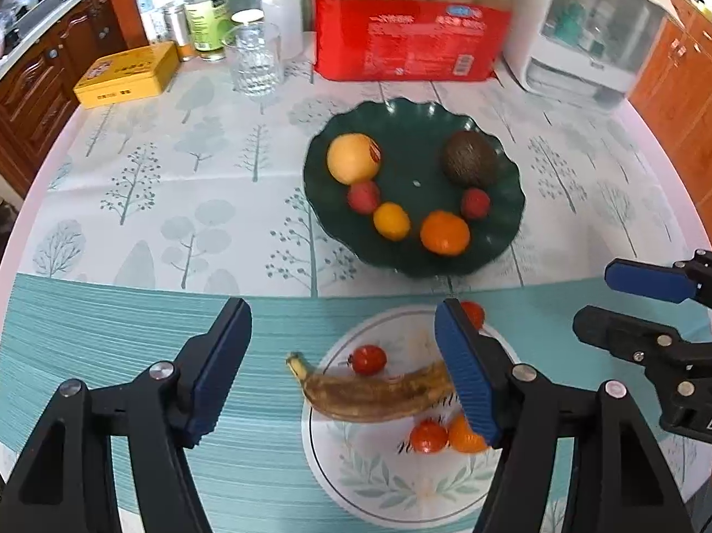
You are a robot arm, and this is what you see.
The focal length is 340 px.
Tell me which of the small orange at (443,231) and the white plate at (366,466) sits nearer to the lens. white plate
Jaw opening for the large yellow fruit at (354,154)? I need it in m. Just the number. 0.054
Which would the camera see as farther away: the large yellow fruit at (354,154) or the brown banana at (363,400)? large yellow fruit
